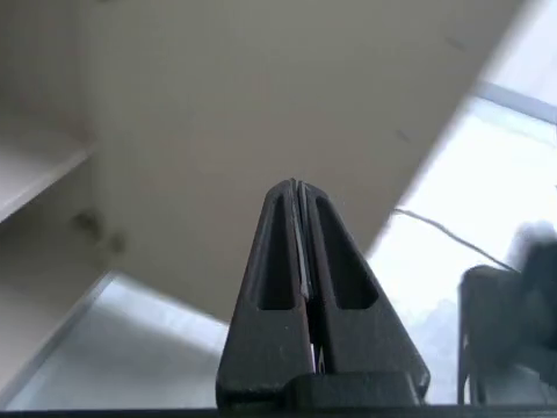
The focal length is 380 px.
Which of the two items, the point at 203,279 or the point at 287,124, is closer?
the point at 287,124

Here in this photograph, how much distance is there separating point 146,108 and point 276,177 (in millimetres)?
178

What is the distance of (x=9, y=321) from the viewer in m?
0.527

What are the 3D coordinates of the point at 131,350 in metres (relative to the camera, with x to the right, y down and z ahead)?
(-0.288, 0.277, 0.722)

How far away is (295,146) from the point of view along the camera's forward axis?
1.481 ft

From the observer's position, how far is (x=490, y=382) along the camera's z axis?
0.325 m

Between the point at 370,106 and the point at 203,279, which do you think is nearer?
the point at 370,106

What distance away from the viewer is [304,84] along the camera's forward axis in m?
0.401

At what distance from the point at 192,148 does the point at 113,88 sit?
114mm

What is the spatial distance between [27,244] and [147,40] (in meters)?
0.439

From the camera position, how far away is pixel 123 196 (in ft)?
1.799

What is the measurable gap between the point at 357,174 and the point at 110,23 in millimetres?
322

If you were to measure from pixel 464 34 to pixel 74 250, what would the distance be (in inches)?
25.39

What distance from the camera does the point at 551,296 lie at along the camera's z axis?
0.335 m

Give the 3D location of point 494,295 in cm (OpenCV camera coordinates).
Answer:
(22.2, 8.9, 38.5)

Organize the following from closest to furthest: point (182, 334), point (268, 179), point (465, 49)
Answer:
point (465, 49) < point (268, 179) < point (182, 334)

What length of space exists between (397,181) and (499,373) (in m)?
0.224

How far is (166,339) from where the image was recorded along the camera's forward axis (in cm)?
76.0

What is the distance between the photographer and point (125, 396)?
0.658 m

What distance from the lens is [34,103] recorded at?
49.8cm

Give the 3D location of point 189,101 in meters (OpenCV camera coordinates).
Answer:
(-0.102, -0.123, 0.431)

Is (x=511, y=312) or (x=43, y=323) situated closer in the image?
(x=511, y=312)

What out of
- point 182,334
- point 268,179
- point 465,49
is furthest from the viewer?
point 182,334
